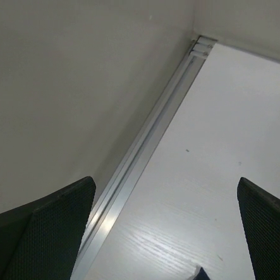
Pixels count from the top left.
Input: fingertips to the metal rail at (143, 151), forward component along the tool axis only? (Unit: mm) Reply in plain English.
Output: The gripper's remaining advance to be level with the metal rail at (143, 151) is 225 mm.
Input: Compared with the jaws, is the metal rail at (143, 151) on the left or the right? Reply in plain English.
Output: The metal rail at (143, 151) lies to the gripper's left.
